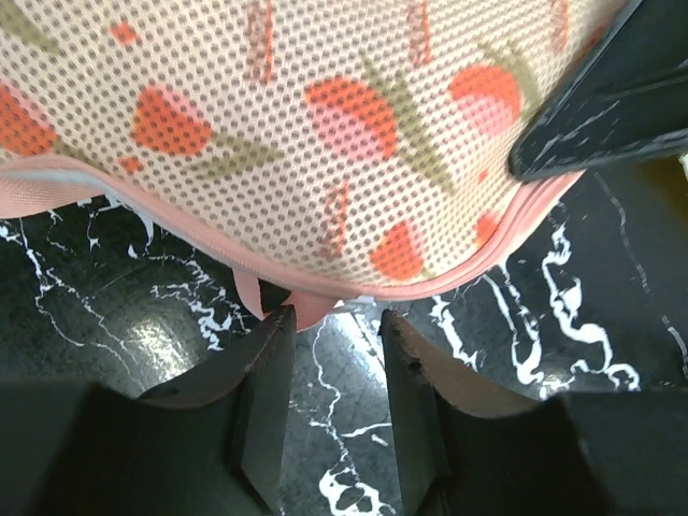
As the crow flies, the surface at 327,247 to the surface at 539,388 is 19cm.
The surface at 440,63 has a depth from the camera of 13cm.
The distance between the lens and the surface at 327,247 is 13cm.
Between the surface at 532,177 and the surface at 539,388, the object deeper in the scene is the surface at 539,388.
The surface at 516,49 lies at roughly 13cm from the camera.
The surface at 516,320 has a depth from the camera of 24cm.
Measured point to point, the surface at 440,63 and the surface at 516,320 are 17cm apart.
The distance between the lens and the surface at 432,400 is 7cm.
